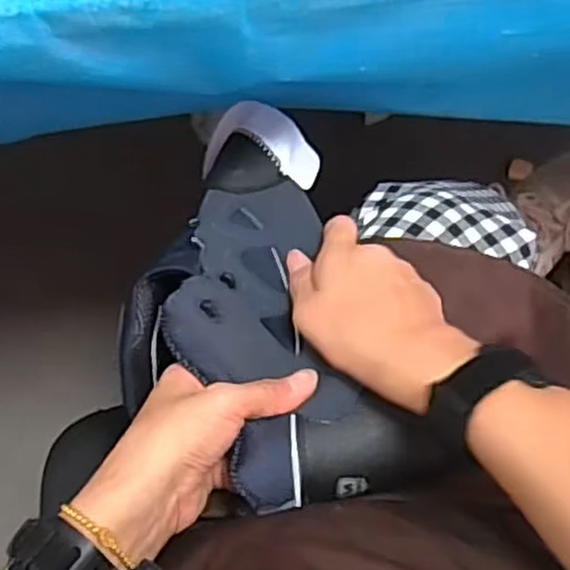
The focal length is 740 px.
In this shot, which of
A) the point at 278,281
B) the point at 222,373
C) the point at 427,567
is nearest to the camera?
the point at 427,567

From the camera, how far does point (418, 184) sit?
1.921 feet

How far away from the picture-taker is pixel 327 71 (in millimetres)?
460

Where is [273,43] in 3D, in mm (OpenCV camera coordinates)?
(-8, -138, 422)

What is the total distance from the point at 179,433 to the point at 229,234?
168 millimetres

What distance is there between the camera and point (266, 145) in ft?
1.747

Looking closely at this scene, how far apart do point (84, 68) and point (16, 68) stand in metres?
0.038

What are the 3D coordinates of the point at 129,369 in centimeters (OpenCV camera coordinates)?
(-9.4, 5.0, 43.4)

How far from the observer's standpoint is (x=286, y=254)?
50.0 cm

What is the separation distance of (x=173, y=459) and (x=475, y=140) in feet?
3.230

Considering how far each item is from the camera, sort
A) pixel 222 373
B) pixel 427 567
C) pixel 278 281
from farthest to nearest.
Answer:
pixel 278 281 > pixel 222 373 > pixel 427 567

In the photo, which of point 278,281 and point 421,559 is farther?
point 278,281

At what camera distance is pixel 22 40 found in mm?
382

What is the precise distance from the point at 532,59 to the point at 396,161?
1.879 feet

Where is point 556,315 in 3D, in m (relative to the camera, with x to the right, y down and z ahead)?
(0.190, 0.022, 0.564)

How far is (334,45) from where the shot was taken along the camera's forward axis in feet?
1.440

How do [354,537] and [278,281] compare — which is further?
[278,281]

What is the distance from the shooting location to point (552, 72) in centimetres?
51.3

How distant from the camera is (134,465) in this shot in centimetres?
37.6

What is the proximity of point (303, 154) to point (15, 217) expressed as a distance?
3.325 feet

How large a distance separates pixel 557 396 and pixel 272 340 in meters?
0.160

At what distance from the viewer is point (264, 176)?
1.717ft
